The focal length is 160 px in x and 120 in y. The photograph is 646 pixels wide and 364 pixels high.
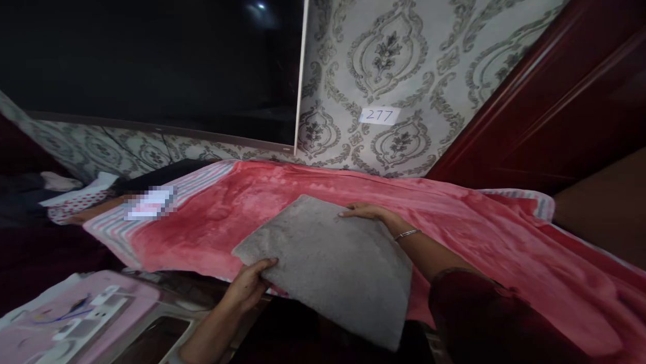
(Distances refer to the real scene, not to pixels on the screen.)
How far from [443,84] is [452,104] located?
0.09 m

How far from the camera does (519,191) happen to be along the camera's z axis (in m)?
0.80

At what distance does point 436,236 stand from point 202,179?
2.733 ft

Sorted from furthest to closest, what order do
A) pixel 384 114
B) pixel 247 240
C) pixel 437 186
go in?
pixel 437 186, pixel 384 114, pixel 247 240

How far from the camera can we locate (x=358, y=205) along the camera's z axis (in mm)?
462

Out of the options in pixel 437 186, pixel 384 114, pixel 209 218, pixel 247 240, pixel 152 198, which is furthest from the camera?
pixel 437 186

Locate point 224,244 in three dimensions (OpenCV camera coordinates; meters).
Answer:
(-0.236, 0.194, 0.375)

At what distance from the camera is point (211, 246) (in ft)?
1.20

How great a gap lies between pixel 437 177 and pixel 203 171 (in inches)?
41.01

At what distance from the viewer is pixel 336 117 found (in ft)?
2.10

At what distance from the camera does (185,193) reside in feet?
1.71

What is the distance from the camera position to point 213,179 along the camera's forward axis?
2.024 feet

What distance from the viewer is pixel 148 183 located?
0.58 m

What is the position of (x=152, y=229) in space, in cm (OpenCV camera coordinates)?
(-43.6, 15.8, 38.6)

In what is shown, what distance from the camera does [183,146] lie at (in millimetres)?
811

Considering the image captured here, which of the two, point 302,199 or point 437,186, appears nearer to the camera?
point 302,199

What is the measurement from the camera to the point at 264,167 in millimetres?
681

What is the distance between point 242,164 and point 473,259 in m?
0.84

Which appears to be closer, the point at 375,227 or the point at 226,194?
the point at 375,227

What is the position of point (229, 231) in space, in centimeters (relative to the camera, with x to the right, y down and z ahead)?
(-24.4, 16.7, 40.9)

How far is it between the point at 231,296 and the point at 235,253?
8.6 cm

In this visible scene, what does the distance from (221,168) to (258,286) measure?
63.8cm

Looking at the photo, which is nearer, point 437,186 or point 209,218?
point 209,218
